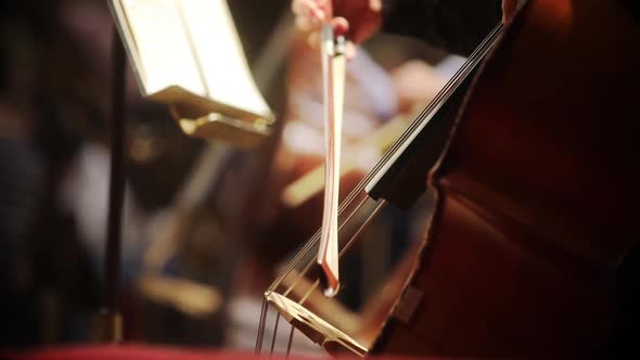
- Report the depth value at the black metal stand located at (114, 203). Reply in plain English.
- The camera sees the black metal stand located at (114, 203) at a depth of 169.0 cm.
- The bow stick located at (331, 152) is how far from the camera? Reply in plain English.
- Along the camera's viewing axis, the bow stick located at (331, 152) is 136.2 cm out.
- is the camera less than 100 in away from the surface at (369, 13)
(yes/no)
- yes
